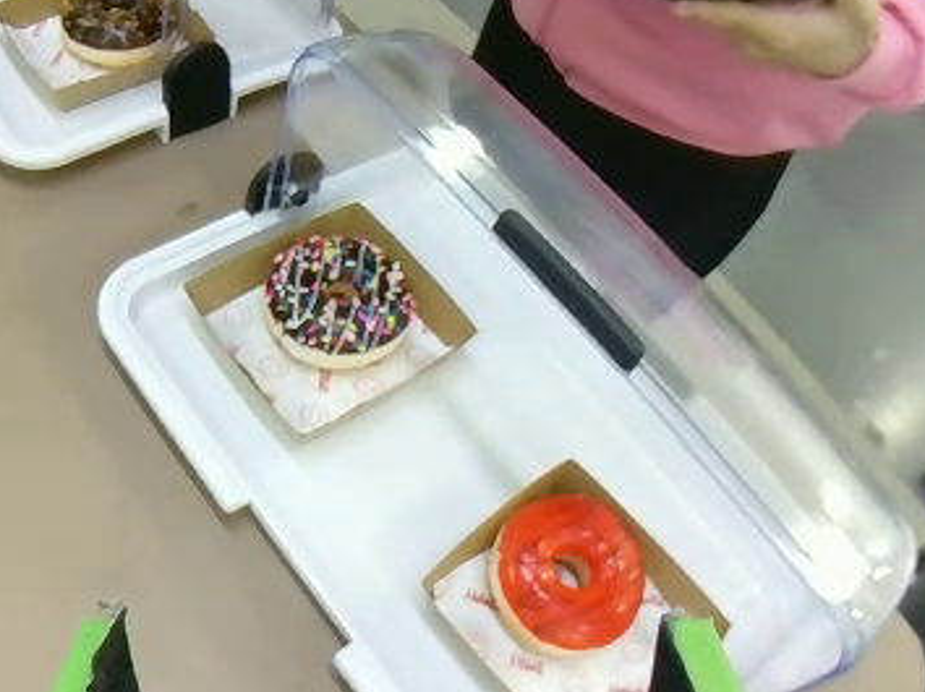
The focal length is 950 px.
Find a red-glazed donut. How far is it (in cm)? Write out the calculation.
Position in the image: (568, 578)
Endpoints: (548, 500), (586, 652)
Apparent span = sqrt((586 - 548)**2 + (652 - 500)**2) = 157 px
Actual span ~ 9.0 cm
Distance from the camera = focal length * actual span / apparent span = 950 * 9.0 / 157 = 54.5 cm
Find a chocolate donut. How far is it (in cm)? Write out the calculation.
Position in the image: (340, 304)
Endpoints: (267, 302), (414, 302)
Apparent span = 414 - 267 = 147 px
Actual span ~ 9.3 cm
Distance from the camera = focal length * actual span / apparent span = 950 * 9.3 / 147 = 60.1 cm
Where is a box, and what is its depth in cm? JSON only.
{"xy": [568, 476], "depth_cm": 55.6}
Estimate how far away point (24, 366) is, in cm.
56.8
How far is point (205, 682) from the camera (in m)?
0.487
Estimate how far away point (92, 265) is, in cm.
61.6
